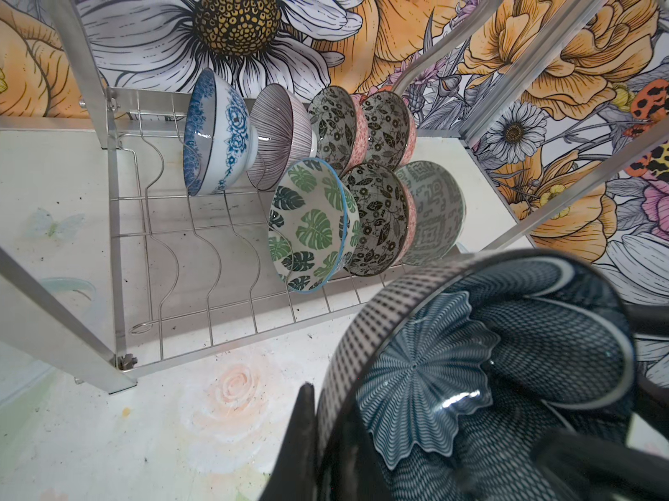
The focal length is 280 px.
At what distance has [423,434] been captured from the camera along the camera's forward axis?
0.128 metres

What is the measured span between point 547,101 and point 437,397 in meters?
0.677

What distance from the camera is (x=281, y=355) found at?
0.298 m

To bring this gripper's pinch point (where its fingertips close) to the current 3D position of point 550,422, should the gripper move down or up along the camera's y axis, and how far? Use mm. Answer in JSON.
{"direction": "down", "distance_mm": 19}

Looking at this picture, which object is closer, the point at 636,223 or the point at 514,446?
the point at 514,446

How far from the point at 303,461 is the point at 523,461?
107mm

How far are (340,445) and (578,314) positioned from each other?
0.338 feet

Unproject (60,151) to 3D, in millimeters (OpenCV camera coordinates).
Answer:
(-317, -107, 311)

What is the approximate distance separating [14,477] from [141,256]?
0.574 feet

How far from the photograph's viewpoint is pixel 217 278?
30.6 centimetres

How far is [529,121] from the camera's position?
605mm

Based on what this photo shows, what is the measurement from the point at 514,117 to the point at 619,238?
0.300 meters

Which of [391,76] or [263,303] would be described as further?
[391,76]

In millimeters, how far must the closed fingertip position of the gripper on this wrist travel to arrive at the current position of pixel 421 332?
51

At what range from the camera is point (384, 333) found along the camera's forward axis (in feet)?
0.227

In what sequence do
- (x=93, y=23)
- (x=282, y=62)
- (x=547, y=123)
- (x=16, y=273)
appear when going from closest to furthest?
(x=16, y=273)
(x=93, y=23)
(x=282, y=62)
(x=547, y=123)

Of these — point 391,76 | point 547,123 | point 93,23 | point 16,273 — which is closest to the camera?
point 16,273

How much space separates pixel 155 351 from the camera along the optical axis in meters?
0.259

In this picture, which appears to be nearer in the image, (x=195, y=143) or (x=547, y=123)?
(x=195, y=143)

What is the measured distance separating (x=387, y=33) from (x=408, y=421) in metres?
0.483

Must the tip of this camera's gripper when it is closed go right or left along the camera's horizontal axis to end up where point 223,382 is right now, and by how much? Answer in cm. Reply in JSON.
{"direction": "left", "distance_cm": 10.2}

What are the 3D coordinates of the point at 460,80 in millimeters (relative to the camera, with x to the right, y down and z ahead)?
(253, -322, 568)

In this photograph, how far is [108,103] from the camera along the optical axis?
0.290 m

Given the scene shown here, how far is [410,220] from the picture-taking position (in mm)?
272

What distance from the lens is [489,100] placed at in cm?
63.7

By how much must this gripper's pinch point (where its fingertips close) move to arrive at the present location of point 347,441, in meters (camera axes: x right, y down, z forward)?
(0.007, -0.003, -0.023)

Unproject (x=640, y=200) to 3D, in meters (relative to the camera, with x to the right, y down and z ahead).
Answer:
(0.512, -0.079, 0.486)
